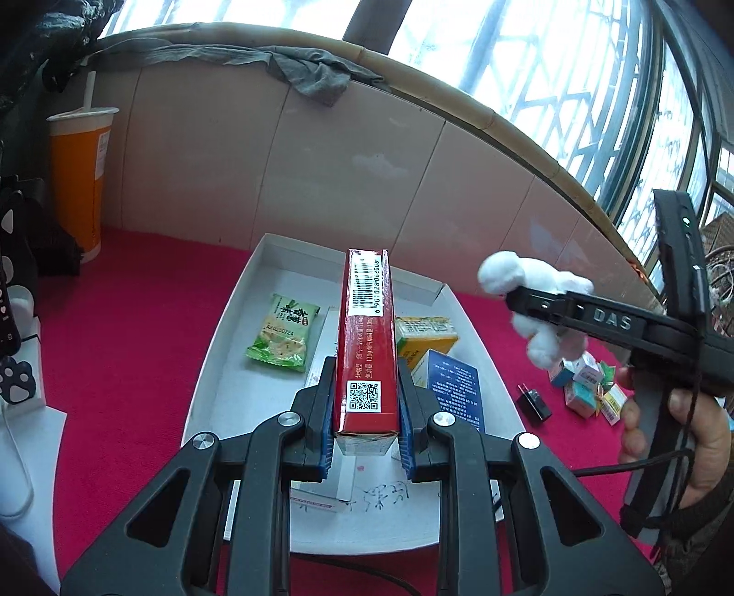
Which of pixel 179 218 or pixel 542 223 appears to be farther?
pixel 542 223

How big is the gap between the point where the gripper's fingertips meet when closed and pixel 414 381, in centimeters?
9.8

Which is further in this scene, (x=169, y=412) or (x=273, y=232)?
(x=273, y=232)

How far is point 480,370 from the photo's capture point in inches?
10.72

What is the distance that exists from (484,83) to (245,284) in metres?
0.639

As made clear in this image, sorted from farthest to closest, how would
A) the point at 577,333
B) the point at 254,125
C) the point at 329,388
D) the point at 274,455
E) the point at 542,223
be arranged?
the point at 542,223, the point at 254,125, the point at 577,333, the point at 329,388, the point at 274,455

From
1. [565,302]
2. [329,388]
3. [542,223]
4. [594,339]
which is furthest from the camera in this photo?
[594,339]

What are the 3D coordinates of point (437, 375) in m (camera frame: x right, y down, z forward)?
(0.055, 0.055, 0.200)

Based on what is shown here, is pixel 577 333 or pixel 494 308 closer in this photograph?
pixel 577 333

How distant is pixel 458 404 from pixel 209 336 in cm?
20.4

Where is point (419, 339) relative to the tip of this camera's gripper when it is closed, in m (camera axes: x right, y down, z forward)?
(0.047, -0.003, 0.100)

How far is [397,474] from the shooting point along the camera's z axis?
175 mm

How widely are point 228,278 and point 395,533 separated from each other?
283mm

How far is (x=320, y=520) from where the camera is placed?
131 mm

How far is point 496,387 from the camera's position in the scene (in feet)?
0.806

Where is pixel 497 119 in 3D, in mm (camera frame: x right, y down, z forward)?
(200, -272, 325)

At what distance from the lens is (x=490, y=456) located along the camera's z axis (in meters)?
0.064

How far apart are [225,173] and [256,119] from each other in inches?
2.86

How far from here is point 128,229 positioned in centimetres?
27.2

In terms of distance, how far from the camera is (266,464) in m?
0.058

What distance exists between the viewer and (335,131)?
281 mm

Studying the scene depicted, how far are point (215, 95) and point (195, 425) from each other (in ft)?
1.034

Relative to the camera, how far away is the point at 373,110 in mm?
274

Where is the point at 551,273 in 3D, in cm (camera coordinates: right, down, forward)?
(13.3, -1.9, 16.8)

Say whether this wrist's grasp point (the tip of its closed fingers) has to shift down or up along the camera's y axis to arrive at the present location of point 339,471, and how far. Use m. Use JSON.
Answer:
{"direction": "down", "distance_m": 0.061}

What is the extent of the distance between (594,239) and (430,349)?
1.988ft

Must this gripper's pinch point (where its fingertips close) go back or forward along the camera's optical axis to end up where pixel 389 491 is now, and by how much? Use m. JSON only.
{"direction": "forward", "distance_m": 0.031}
